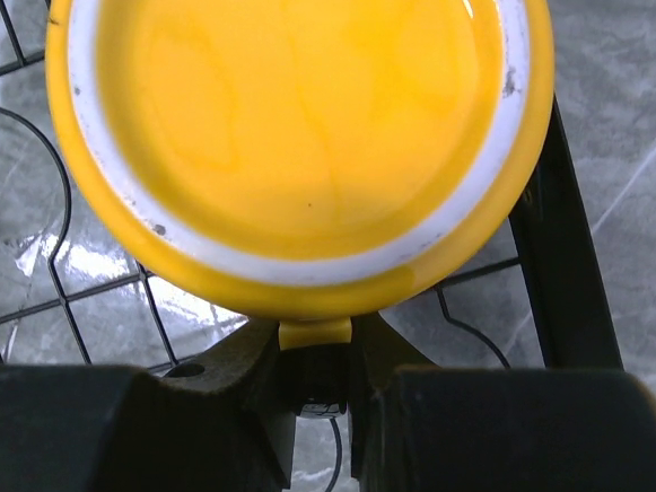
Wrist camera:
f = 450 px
What's the z-distance of the point at (508, 184) from the camera?
1) 85 millimetres
2) 39 millimetres
1
Which is the more distant of the point at (252, 467) and the point at (487, 330)?
1) the point at (252, 467)
2) the point at (487, 330)
2
How far does the point at (255, 468) lie from the point of view of this shot?
1) 32 millimetres
2) 67 millimetres
3) 16 millimetres
2
distance from camera to the point at (136, 233)?
1) 122 millimetres
2) 44 millimetres
3) 62 millimetres
4) 87 millimetres
4
Please tell me the depth of the point at (461, 95) as seen from the camera.
1) 232 millimetres
2) 87 millimetres
3) 142 millimetres
4) 53 millimetres
2
